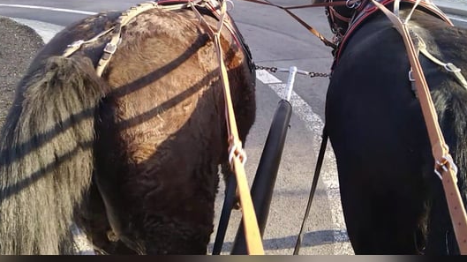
(1) So which is further, the metal chain at pixel x=286, y=70 or the brown leather rein at pixel x=422, y=92? Reply in plain English.
Solution: Looks like the metal chain.
